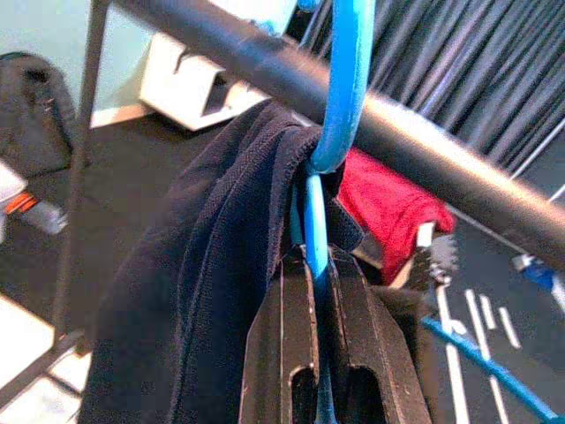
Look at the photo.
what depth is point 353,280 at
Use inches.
3.3in.

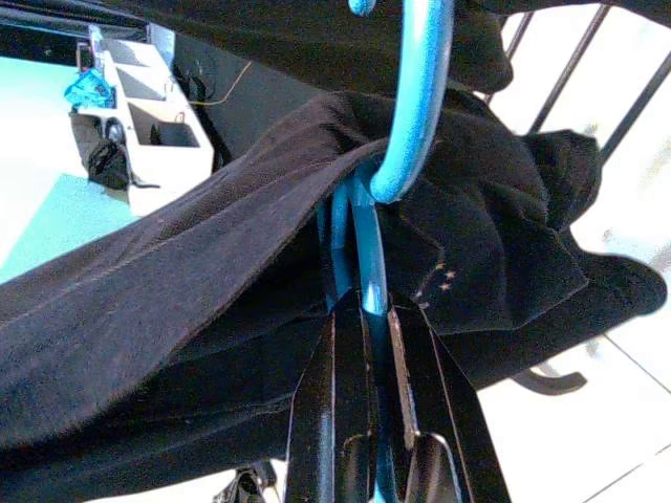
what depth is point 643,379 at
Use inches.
27.6in.

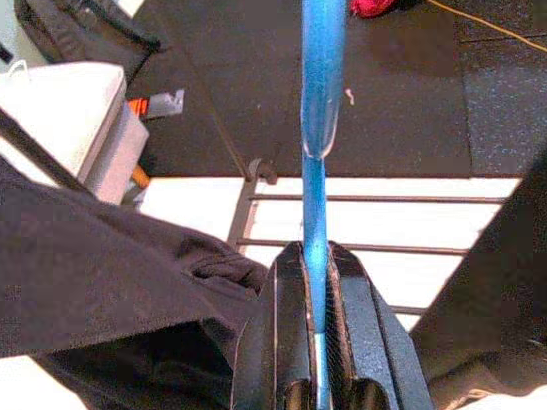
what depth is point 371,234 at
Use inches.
35.0in.

